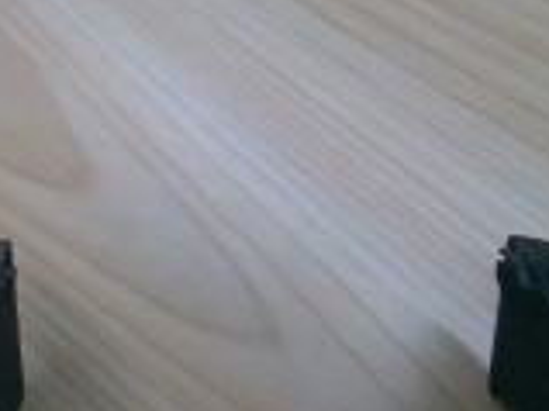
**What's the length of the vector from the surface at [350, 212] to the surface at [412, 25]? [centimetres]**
4.3

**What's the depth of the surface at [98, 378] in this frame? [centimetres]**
10.4

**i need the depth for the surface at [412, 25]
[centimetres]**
14.4

